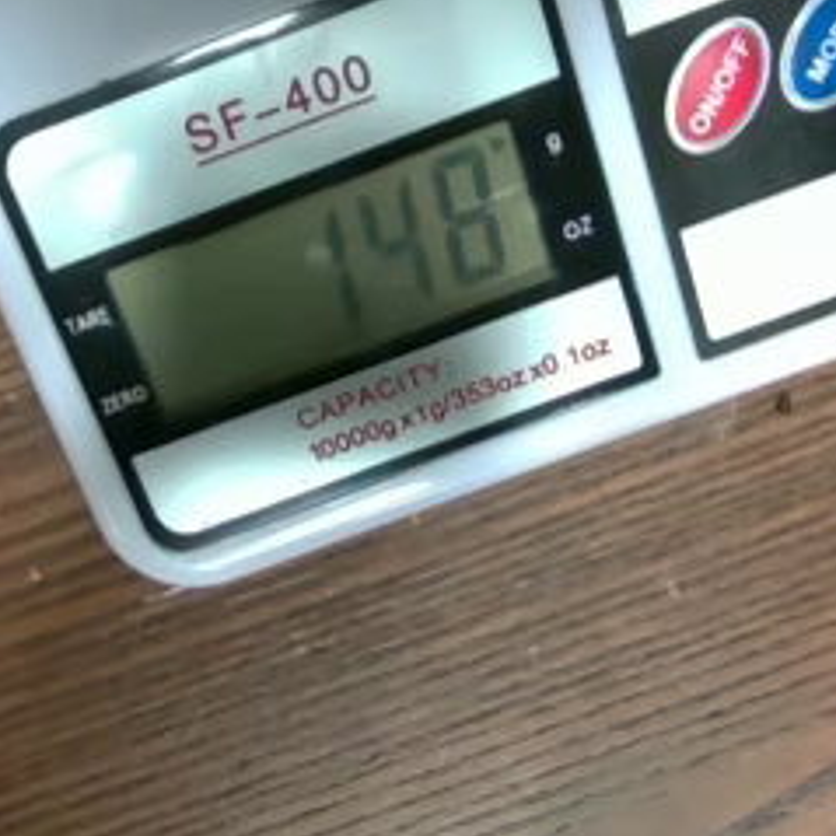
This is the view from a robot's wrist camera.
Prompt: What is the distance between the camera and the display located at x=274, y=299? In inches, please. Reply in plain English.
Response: In this image, the depth of the display located at x=274, y=299 is roughly 5.5 in.

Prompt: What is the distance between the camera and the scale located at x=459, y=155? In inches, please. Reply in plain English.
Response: In this image, the depth of the scale located at x=459, y=155 is roughly 5.3 in.

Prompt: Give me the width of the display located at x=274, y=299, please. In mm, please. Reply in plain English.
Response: To grasp the display located at x=274, y=299, the gripper must open about 21 mm.

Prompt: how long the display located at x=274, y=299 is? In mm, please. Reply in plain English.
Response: The real-world length of the display located at x=274, y=299 comes to approximately 51 mm.

